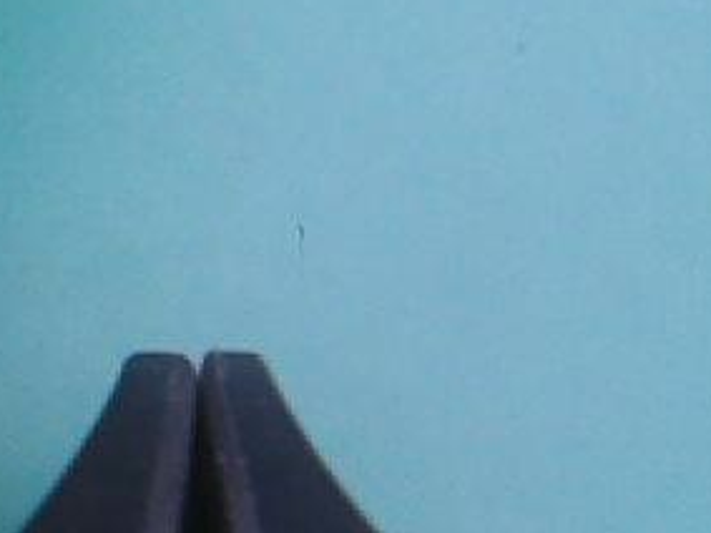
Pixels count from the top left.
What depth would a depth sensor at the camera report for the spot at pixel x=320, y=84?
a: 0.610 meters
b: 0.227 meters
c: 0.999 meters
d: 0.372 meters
d
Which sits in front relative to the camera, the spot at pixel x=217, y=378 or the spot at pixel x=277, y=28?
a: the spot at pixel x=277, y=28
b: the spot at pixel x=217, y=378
b
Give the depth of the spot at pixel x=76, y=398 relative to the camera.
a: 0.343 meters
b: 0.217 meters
a
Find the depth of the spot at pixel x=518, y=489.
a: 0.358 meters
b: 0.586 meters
a
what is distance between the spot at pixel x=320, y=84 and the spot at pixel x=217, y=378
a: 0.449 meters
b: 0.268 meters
b
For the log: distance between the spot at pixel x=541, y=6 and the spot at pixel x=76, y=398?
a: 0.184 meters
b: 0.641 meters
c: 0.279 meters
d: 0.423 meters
a
